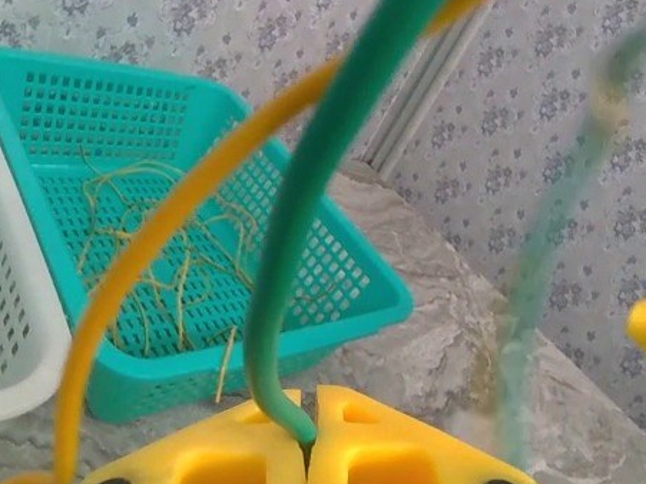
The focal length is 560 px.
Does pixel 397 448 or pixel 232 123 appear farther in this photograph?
pixel 232 123

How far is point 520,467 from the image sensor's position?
1.704 feet

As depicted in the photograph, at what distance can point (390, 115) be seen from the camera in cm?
90.3

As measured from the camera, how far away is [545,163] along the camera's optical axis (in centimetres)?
78.0

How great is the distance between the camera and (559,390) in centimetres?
64.6

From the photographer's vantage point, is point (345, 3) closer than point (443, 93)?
Yes

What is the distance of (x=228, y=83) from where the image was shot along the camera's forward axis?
663mm

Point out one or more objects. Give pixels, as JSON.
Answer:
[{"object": "green cable", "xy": [291, 239]}, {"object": "yellow cable", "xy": [141, 269]}]

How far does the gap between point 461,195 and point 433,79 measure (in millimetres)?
185

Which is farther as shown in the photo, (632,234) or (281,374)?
(632,234)

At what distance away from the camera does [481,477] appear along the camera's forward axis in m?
0.07

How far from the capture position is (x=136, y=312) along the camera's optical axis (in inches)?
17.37

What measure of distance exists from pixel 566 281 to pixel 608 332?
8.1 cm

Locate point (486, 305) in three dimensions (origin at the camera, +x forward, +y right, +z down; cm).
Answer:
(72.0, 20.4, 7.9)

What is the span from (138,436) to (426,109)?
2.250 ft

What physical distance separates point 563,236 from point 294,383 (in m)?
0.48

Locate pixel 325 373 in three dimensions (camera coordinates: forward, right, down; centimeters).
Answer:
(49.6, 0.2, 11.3)

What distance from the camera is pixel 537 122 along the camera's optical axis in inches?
30.73
